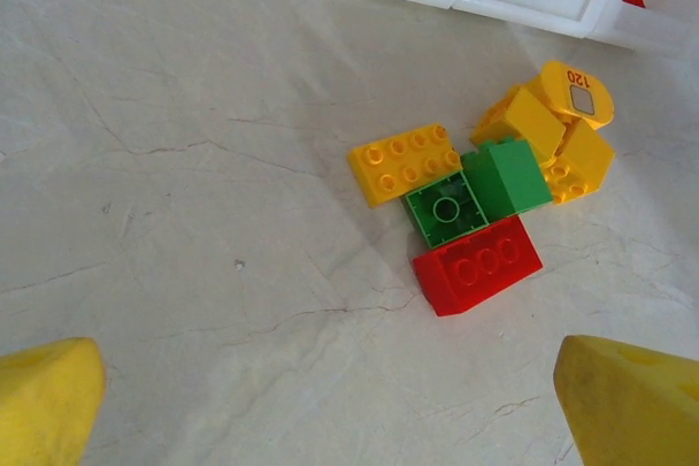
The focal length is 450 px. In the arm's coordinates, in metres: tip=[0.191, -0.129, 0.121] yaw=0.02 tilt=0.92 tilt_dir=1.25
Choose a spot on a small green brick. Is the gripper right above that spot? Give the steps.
Small green brick: pixel (444, 207)
Where the gripper would land: (221, 370)
Error right in the image ~ 0.107 m
Error up in the image ~ 0.079 m
Image right, in the arm's axes = (cos(yaw), sin(yaw)) = (cos(0.02), sin(0.02)) = (1.000, 0.020)
Image up, in the arm's axes = (-sin(yaw), cos(yaw)) = (-0.020, 1.000)
Move = error right * image right + error up * image up = 0.107 * (1.000, 0.020) + 0.079 * (-0.020, 1.000) = (0.105, 0.081) m
New position = tip + move = (0.191, -0.129) + (0.105, 0.081) = (0.296, -0.048) m
Distance to move = sqrt(0.105**2 + 0.081**2) = 0.133 m
Lined up (within 0.02 m)? 0.133 >= 0.02, so no
